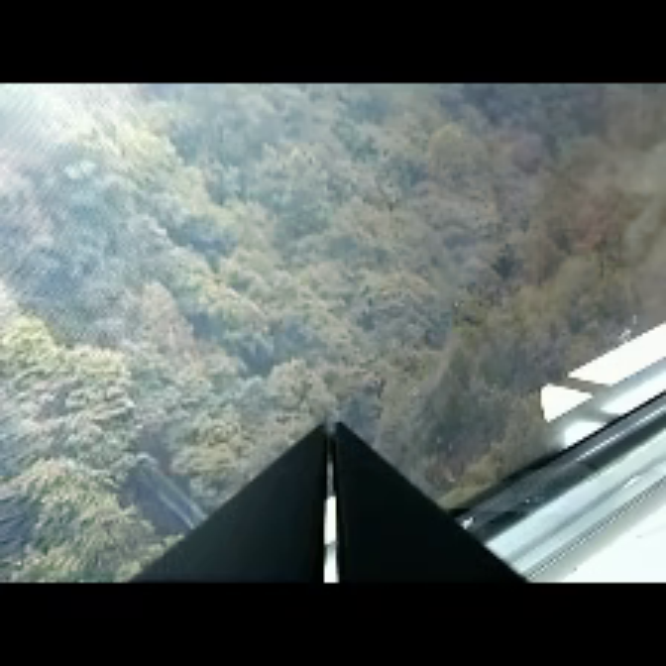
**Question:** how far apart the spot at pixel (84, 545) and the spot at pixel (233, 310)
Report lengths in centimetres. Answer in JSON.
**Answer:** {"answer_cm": 12}

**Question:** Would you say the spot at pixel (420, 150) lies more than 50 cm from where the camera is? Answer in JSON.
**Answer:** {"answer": false}

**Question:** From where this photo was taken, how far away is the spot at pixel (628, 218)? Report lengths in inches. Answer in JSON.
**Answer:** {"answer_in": 17}

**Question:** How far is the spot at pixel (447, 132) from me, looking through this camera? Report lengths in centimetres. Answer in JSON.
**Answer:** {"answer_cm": 36}

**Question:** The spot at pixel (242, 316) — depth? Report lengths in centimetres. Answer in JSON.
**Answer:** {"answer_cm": 31}

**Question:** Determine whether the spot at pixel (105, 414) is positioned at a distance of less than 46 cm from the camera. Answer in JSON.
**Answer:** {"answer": true}

